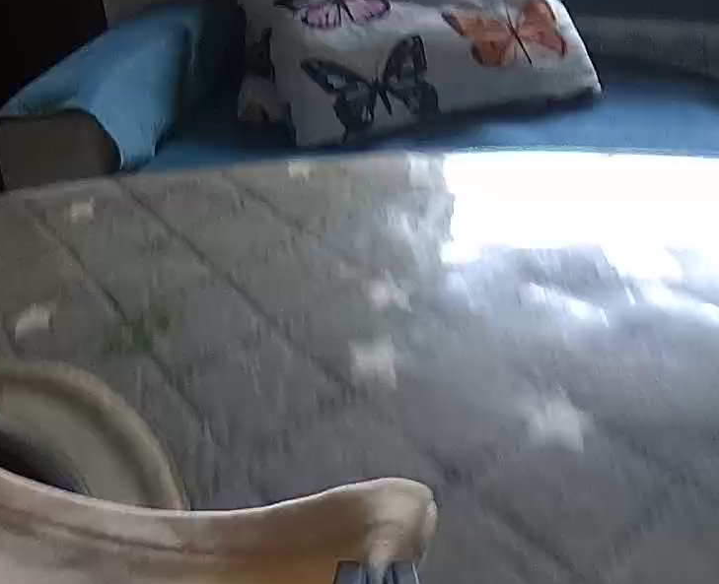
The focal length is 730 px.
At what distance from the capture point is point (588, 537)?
0.205m

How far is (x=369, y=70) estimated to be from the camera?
131.3cm

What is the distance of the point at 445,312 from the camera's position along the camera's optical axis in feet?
1.005

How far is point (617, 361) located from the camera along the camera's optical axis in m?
0.271

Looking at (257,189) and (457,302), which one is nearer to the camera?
(457,302)

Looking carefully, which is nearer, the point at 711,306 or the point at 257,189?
the point at 711,306

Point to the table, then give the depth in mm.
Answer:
[568,362], 272 mm

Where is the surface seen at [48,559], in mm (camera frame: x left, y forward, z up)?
(89, 184, -73)

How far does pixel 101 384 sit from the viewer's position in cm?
29.3

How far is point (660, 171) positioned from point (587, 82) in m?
1.065

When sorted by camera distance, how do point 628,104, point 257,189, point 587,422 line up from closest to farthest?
point 587,422 → point 257,189 → point 628,104

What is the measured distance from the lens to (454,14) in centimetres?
133.5

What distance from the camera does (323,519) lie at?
0.166 metres

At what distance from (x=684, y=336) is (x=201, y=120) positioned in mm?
1319

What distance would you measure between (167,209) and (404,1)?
42.57 inches

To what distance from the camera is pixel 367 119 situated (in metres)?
1.313

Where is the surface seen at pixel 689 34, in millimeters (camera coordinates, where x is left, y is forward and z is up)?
(-751, 1508, 622)

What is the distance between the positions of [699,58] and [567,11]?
0.327 m
